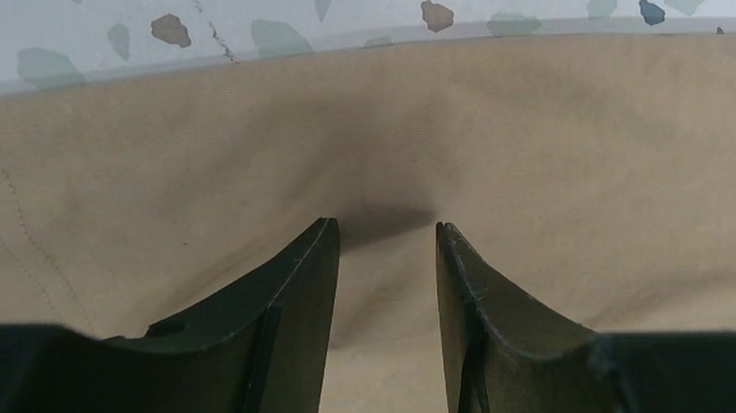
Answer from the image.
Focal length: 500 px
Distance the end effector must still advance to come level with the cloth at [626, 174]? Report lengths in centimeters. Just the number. 3.1
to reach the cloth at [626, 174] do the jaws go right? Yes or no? Yes.
